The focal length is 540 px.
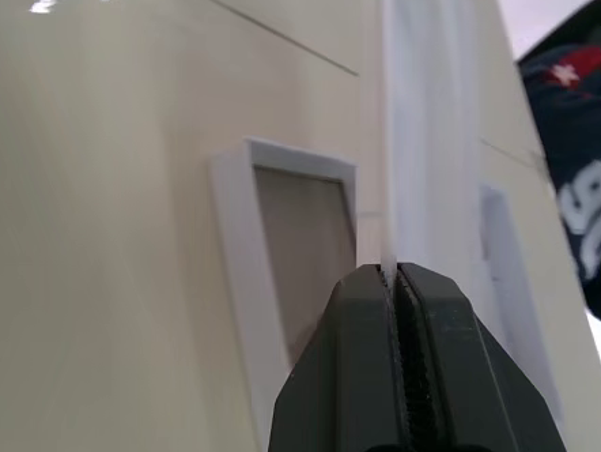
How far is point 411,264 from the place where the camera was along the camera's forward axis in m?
0.093

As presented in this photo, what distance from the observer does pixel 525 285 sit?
0.410 metres

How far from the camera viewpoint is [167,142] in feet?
0.692

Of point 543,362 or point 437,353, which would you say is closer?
point 437,353

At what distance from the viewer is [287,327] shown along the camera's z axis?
8.81 inches

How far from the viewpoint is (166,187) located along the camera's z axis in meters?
0.204

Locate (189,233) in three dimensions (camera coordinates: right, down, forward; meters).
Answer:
(-0.041, 0.003, 0.205)

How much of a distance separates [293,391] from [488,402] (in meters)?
0.024

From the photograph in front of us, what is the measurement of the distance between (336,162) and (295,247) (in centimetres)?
5.6

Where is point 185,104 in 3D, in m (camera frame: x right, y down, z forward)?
(-0.047, -0.050, 0.225)

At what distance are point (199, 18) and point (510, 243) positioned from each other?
0.296 metres

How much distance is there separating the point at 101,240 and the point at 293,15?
7.73 inches

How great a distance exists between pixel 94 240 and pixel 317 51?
19.9 centimetres

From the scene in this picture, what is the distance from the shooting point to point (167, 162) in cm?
20.8

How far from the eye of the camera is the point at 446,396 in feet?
0.202

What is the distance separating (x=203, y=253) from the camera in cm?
20.7

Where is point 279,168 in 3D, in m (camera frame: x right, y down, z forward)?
(-0.009, -0.027, 0.250)

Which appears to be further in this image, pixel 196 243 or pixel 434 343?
pixel 196 243

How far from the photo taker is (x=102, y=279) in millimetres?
172

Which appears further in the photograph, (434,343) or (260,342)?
(260,342)

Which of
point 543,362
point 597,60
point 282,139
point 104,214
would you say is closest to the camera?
point 104,214

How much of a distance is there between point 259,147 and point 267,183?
0.70 inches

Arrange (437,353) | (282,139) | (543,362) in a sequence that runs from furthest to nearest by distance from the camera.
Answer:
(543,362) → (282,139) → (437,353)
